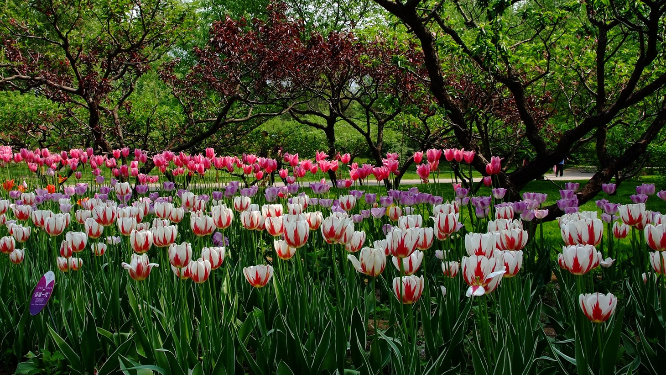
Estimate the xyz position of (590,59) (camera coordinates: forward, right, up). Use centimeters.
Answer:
(706, 326, 164)

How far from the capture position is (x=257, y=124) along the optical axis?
889 cm

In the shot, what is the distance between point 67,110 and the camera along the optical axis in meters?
7.92

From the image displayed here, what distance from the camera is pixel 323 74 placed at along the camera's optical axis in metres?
7.99

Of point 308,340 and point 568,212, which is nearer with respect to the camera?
point 308,340

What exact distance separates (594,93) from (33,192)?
17.2 feet

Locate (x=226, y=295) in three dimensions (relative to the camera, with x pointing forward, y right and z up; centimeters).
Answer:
(250, -50, -51)

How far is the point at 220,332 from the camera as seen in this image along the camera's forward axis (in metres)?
2.12

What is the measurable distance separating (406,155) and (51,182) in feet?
30.3

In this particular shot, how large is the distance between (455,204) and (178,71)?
17509 millimetres

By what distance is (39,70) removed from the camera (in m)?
7.61

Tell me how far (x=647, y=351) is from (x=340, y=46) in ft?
19.0

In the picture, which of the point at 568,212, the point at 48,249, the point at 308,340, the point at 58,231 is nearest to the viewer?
the point at 308,340

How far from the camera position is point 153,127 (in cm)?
878

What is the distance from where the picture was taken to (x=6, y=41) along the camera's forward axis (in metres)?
7.42

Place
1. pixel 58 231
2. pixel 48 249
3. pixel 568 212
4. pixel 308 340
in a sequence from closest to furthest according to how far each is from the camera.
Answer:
1. pixel 308 340
2. pixel 58 231
3. pixel 568 212
4. pixel 48 249

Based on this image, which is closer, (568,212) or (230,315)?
(230,315)

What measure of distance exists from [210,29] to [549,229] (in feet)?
17.3

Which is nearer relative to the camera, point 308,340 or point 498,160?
point 308,340

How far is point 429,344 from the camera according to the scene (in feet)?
6.90

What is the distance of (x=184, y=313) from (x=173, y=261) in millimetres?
230

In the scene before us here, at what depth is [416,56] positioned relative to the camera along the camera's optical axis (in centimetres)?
692

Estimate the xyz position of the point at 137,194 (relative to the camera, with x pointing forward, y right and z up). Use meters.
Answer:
(4.83, -1.81, -0.06)
